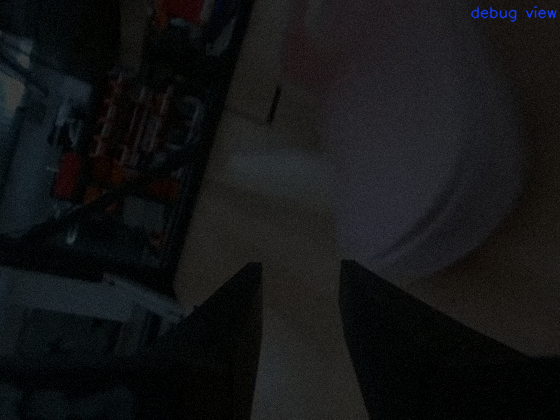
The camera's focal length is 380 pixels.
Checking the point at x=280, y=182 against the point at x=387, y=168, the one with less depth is the point at x=387, y=168.
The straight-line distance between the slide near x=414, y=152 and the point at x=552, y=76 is 2 in.
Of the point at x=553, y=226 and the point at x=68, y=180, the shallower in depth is the point at x=553, y=226.
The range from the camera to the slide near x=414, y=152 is 5 in.
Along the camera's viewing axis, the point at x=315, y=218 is 9 in out.
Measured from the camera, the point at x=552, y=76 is 5 in away.
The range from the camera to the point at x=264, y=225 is 12 in.
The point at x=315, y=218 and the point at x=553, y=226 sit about 5 in from each other.
